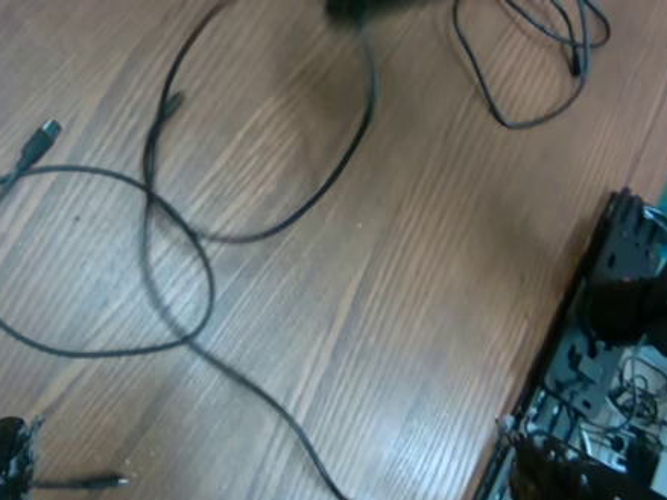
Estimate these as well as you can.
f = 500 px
what sideways move puts the gripper in line with the small plug located at (41, 139)? I need it in centimetres. Answer in a sentence. The side offset from the fingertips to the small plug located at (41, 139) works out to 19.5 cm left.
Forward gap along the gripper's pointing direction between gripper tips and the small plug located at (41, 139)? I need it in centimetres. Answer in a sentence. Looking down the gripper's axis, the fingertips are behind the small plug located at (41, 139) by 34.1 cm.
